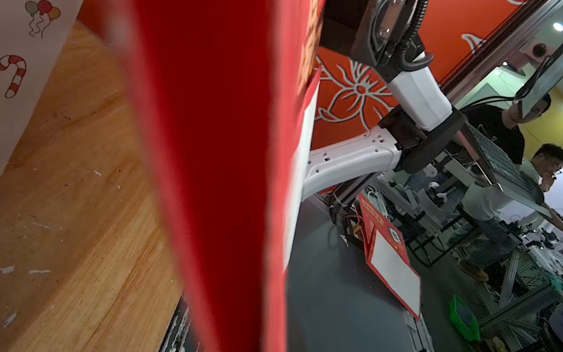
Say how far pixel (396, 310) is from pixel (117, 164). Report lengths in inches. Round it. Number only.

26

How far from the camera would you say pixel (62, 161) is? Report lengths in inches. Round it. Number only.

16

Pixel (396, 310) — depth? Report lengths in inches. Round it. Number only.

31

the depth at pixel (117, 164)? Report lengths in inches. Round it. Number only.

19

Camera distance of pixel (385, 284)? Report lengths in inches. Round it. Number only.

30

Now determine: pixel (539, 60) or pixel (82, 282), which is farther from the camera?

pixel (539, 60)

